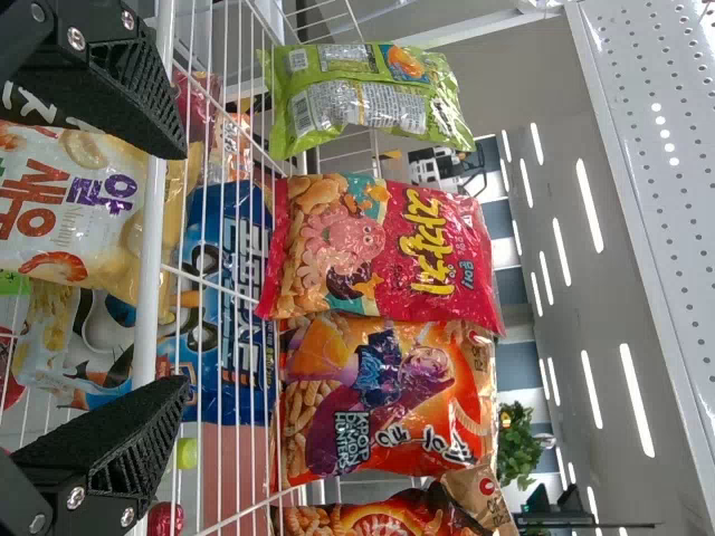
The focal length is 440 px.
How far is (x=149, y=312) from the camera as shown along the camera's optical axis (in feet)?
0.840

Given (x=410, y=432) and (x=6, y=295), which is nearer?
(x=410, y=432)

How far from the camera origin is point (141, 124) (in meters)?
0.140

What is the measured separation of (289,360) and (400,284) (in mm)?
126

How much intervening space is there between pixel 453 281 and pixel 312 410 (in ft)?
0.569

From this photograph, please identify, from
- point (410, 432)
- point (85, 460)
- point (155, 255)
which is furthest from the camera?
point (410, 432)

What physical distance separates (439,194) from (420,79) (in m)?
0.136

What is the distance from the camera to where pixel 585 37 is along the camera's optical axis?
495 millimetres

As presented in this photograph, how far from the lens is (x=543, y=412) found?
6906 mm

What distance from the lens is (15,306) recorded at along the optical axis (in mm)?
458

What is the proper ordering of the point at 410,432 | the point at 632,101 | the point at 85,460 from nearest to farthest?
the point at 85,460, the point at 410,432, the point at 632,101

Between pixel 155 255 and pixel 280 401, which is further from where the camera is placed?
pixel 280 401

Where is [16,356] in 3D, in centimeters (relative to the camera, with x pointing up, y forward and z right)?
(-9.1, 43.2, -34.3)

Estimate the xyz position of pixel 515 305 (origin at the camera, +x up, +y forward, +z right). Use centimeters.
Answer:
(-65.8, 720.8, 250.8)

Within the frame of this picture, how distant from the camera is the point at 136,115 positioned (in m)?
0.135

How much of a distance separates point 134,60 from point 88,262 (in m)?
0.309

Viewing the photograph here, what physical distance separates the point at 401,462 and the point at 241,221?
0.966ft

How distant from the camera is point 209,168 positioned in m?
0.532

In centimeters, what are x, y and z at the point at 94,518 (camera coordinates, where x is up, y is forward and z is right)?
(-5.3, 9.0, -5.6)

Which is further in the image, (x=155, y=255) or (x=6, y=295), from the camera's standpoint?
(x=6, y=295)

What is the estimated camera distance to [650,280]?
413mm

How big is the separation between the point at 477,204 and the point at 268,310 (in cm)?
27.2

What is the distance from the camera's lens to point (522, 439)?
646.0 centimetres
